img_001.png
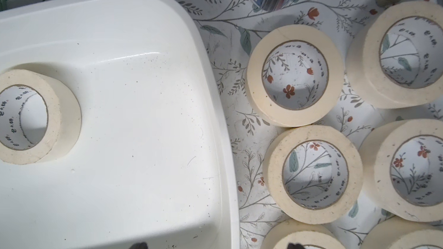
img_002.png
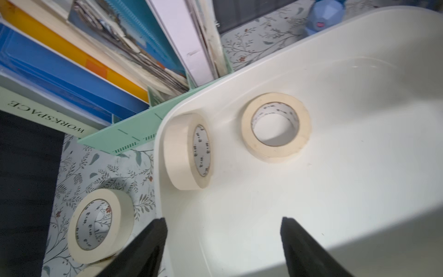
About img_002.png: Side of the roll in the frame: left.
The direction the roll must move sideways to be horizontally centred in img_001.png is left.
